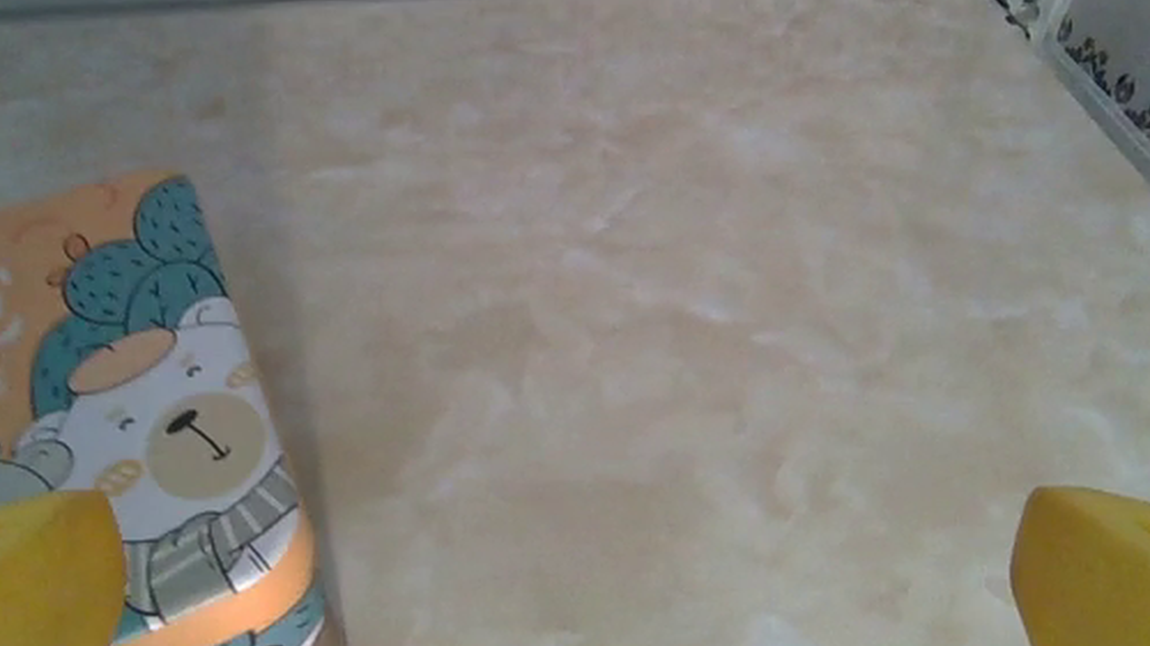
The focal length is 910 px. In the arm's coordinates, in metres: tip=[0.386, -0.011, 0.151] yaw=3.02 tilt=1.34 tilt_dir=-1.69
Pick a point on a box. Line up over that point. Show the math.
Box: pixel (81, 391)
Going straight down, the gripper lands: below the picture
Offset right in the picture ≈ -0.101 m
Offset up in the picture ≈ 0.069 m
Picture right, in the arm's axes = (cos(yaw), sin(yaw)) = (cos(3.02), sin(3.02)) = (-0.993, 0.121)
Picture up, in the arm's axes = (-sin(yaw), cos(yaw)) = (-0.121, -0.993)
Move = offset right * picture right + offset up * picture up = -0.101 * (-0.993, 0.121) + 0.069 * (-0.121, -0.993) = (0.092, -0.081) m
New position = tip + move = (0.386, -0.011) + (0.092, -0.081) = (0.478, -0.092) m
Distance to move = sqrt(0.092^2 + (-0.081)^2) = 0.123 m
Already lined up (within 0.02 m)? 0.123 >= 0.02, so no
